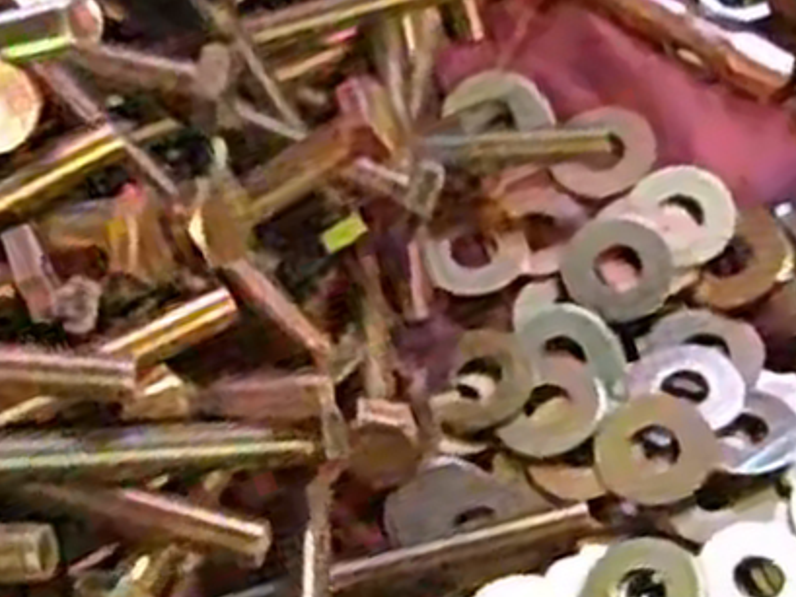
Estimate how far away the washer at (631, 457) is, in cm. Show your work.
Opposite edges: (593, 449), (721, 449)
Physical size ≈ 2.7 cm
Size in the image = 721 − 593 = 128 px
Focal length ≈ 1540 px
Depth = focal length × physical size ÷ size in the image = 1540 × 2.7 ÷ 128 = 32.5 cm
